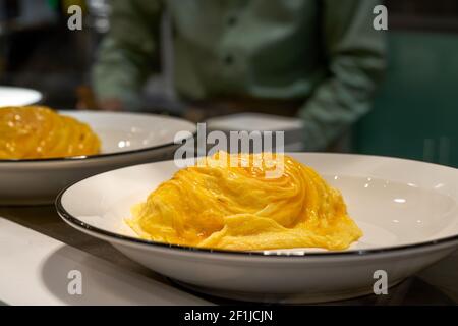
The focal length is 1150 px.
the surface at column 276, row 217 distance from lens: 68.2cm
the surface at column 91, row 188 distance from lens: 70.2cm
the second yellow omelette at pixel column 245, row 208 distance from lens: 68.5cm
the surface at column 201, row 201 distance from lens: 68.0cm
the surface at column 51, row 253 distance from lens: 70.3cm
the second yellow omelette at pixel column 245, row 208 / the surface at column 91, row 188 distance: 9.7cm
